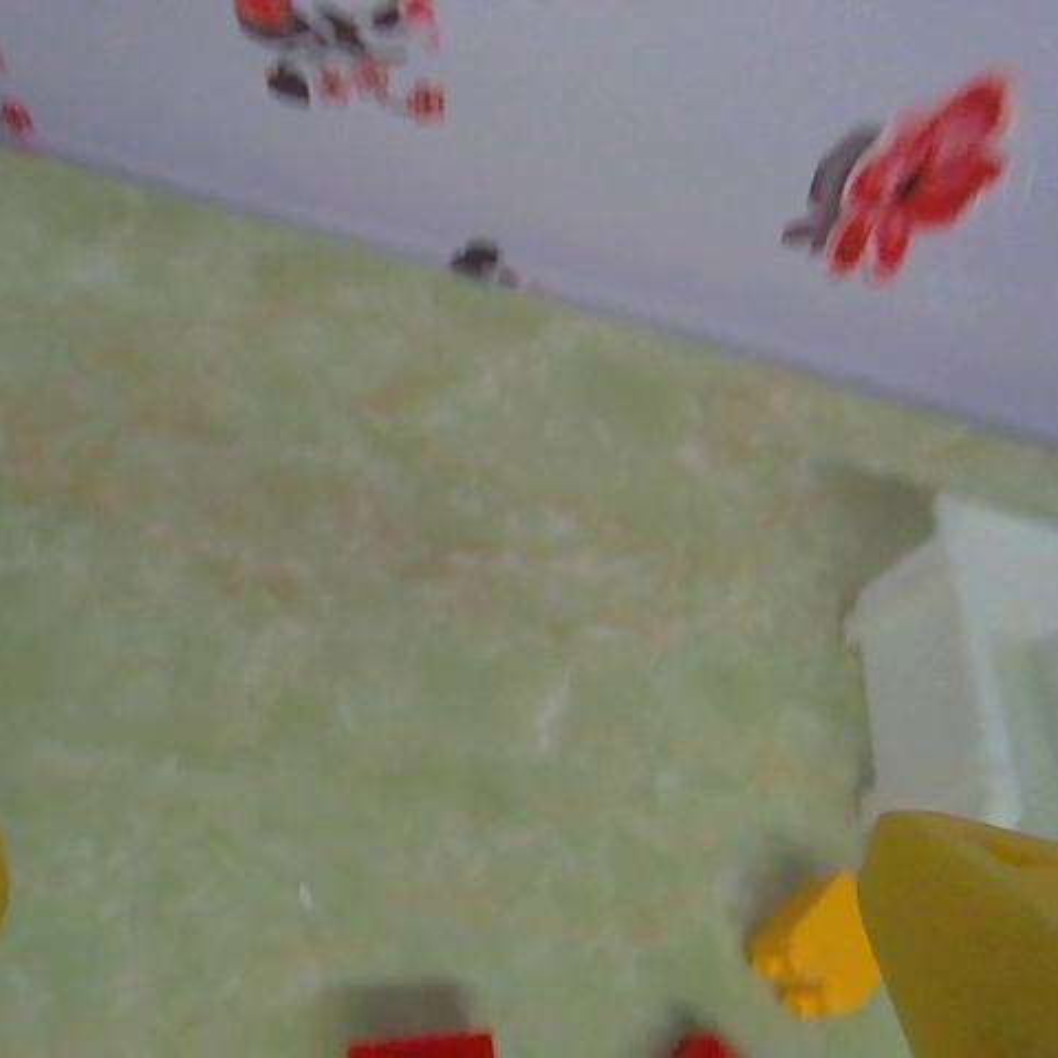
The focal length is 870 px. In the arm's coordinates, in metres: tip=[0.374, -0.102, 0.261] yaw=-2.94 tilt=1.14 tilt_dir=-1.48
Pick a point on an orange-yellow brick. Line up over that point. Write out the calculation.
Orange-yellow brick: pixel (812, 951)
Spot straight below the gripper: (261, 1019)
Offset right in the image ~ 0.191 m
Offset up in the image ~ 0.025 m
Image right, in the arm's axes = (cos(yaw), sin(yaw)) = (cos(-2.94), sin(-2.94)) = (-0.980, -0.200)
Image up, in the arm's axes = (-sin(yaw), cos(yaw)) = (0.200, -0.980)
Move = offset right * image right + offset up * image up = 0.191 * (-0.980, -0.200) + 0.025 * (0.200, -0.980) = (-0.182, -0.063) m
Goal = tip + move = (0.374, -0.102) + (-0.182, -0.063) = (0.192, -0.165) m
Distance to move = sqrt((-0.182)**2 + (-0.063)**2) = 0.193 m
Lined up before moving (within 0.02 m)? 0.193 >= 0.02, so no
